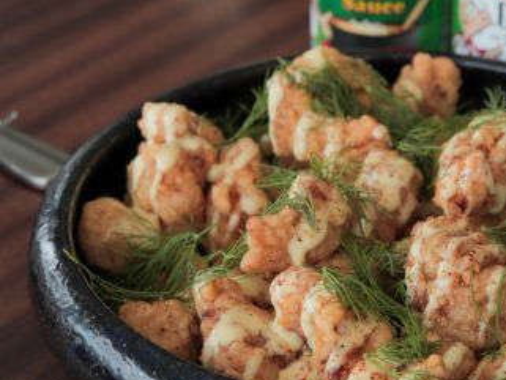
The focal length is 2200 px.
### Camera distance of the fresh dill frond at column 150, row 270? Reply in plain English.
The depth is 669 mm.

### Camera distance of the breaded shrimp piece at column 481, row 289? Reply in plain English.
The depth is 620 mm.

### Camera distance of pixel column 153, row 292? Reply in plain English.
The depth is 659 mm.

